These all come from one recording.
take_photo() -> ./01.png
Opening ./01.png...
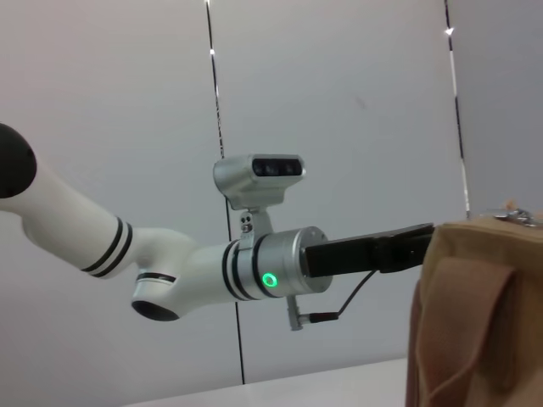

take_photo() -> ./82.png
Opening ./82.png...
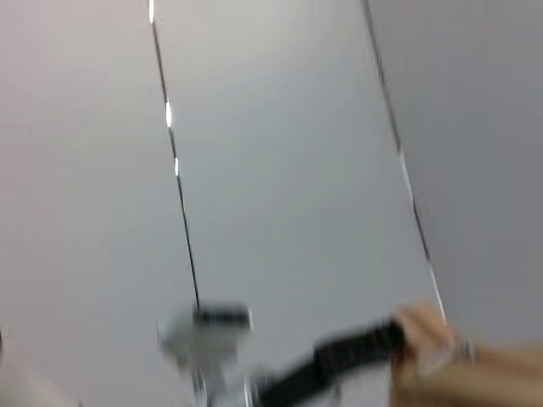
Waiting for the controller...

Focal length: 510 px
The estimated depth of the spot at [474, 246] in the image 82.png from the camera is 31.7 in.
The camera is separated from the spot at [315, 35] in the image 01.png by 33.4 in.
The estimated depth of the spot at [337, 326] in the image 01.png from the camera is 32.9 in.
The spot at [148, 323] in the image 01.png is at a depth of 30.8 in.
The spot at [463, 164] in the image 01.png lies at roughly 34.5 in from the camera.
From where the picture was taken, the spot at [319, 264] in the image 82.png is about 33.9 in away.
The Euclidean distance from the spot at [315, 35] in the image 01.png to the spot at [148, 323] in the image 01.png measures 20.9 in.
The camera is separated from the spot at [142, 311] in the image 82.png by 31.0 in.
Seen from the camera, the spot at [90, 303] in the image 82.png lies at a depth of 30.5 in.
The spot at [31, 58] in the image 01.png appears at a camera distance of 30.5 in.
